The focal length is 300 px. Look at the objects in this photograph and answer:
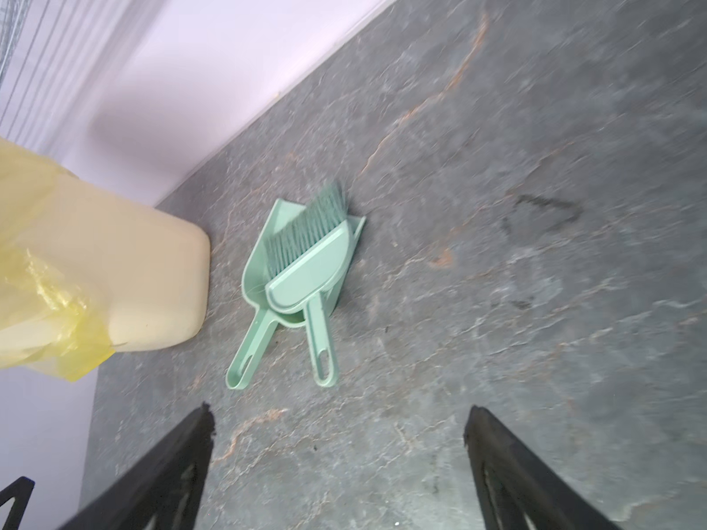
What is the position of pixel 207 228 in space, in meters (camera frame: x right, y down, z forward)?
(-0.250, -0.060, 0.494)

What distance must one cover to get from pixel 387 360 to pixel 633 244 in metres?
0.187

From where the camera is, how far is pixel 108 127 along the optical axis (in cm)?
48.5

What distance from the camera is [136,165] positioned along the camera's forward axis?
1.843 ft

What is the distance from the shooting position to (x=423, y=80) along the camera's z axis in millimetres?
304

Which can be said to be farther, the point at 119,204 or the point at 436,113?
the point at 119,204

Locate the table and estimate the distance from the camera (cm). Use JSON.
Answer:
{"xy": [553, 321], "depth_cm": 20.9}

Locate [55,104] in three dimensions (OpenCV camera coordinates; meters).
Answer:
(-0.474, -0.239, 0.442)

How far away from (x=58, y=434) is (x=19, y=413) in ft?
0.275

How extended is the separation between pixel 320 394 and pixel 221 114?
44.6cm

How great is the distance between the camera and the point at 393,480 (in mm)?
248

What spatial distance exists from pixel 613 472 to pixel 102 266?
18.80 inches

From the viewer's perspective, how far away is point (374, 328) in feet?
0.930

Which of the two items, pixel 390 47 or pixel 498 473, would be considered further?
pixel 390 47

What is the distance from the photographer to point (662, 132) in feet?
0.643

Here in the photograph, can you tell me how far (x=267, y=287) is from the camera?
0.339 metres

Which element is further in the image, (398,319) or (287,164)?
(287,164)

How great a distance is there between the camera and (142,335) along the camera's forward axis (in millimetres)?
378
